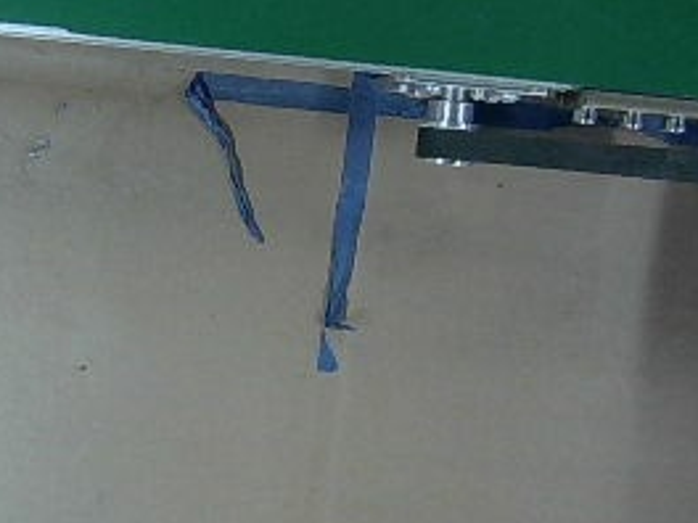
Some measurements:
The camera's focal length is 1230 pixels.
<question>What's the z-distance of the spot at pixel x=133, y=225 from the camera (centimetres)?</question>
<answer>45.3 cm</answer>
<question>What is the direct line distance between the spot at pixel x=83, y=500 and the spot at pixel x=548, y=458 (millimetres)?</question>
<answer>178 mm</answer>
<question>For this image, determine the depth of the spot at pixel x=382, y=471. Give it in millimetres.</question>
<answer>472 mm</answer>
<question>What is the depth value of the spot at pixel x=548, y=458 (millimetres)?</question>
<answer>479 mm</answer>
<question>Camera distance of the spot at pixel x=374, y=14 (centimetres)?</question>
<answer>38.8 cm</answer>
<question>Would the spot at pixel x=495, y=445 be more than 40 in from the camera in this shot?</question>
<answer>No</answer>
